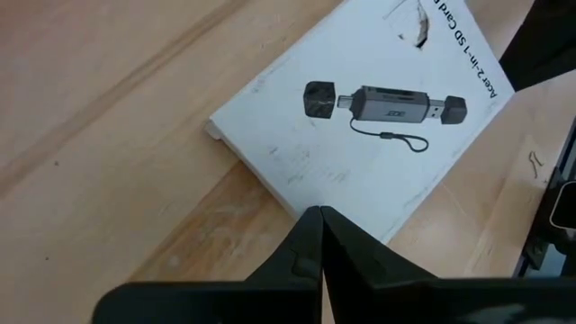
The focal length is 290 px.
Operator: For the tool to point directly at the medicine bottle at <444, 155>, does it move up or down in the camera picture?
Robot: I don't see the medicine bottle anywhere in the frame.
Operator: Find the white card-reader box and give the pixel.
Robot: <361, 117>
